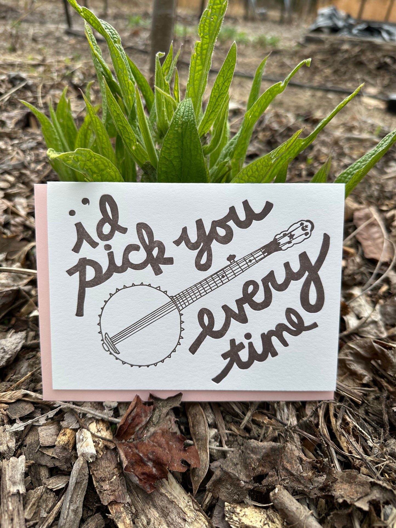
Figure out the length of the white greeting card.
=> 18.8 cm
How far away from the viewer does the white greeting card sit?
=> 30.7 cm
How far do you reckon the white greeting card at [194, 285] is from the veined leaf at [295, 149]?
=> 11.0 cm
